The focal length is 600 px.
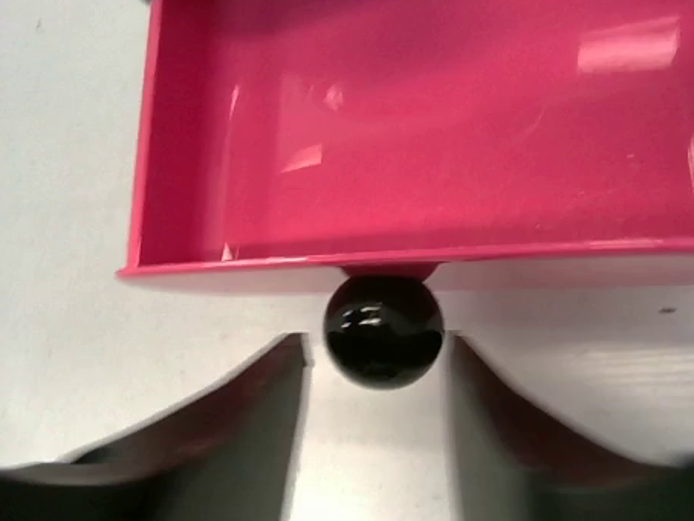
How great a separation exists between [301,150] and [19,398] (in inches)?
11.37

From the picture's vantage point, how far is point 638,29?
0.15 metres

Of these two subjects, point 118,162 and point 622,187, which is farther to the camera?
point 118,162

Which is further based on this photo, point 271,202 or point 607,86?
point 271,202

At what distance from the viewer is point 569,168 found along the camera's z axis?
0.521 ft

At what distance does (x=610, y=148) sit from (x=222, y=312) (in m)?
0.21

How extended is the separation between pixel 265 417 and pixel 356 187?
103 millimetres

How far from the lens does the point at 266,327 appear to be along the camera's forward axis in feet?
0.94

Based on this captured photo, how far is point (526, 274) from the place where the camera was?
6.22 inches

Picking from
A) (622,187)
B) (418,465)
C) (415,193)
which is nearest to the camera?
(622,187)

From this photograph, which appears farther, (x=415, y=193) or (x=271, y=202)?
(x=271, y=202)

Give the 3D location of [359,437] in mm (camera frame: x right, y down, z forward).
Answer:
(6, 74, 249)

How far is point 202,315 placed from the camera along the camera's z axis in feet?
1.03

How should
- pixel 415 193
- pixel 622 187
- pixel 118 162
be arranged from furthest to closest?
pixel 118 162 → pixel 415 193 → pixel 622 187

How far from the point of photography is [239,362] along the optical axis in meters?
0.29

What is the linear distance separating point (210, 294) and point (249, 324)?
0.03 meters

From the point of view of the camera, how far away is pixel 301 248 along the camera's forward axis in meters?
0.20

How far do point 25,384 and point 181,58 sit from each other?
0.27 meters

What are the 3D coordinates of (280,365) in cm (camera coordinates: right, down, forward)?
(-1.3, 2.1, 12.0)

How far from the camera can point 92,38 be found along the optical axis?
1.364 ft

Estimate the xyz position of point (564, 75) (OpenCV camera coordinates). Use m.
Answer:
(0.060, -0.051, 0.162)

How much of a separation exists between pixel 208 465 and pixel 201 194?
5.80 inches

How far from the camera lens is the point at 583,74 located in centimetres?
15.9
